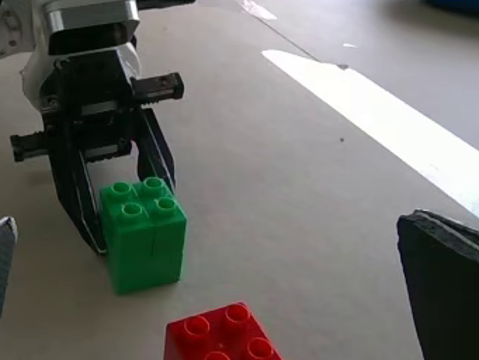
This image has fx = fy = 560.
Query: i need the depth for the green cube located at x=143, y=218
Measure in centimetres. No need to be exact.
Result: 23 cm.
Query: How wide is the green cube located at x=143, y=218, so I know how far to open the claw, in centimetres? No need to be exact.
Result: 3 cm.
